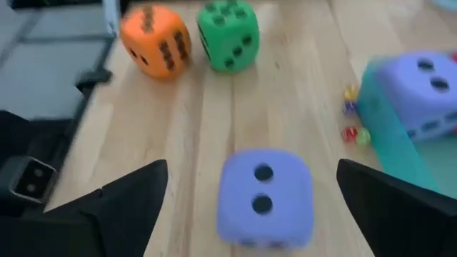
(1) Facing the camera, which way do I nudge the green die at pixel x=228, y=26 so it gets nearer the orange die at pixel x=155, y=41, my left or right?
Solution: Right.
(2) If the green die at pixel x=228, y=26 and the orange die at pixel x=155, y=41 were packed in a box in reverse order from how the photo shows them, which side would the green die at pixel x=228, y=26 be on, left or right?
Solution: Left.
